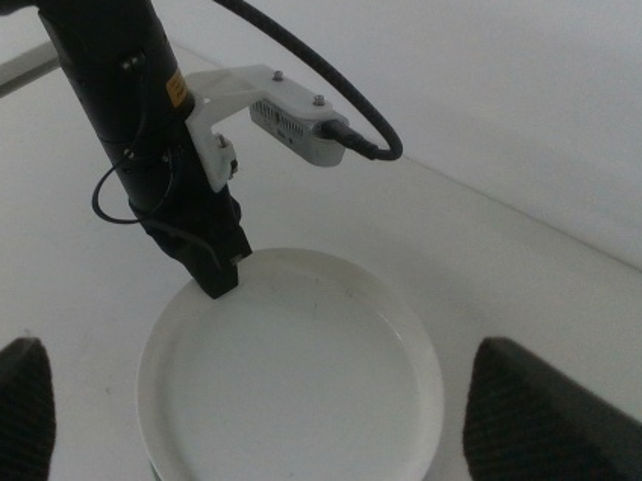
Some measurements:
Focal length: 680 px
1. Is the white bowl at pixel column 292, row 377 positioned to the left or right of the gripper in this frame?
right
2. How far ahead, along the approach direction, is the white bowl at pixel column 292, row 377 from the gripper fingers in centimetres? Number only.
33.0
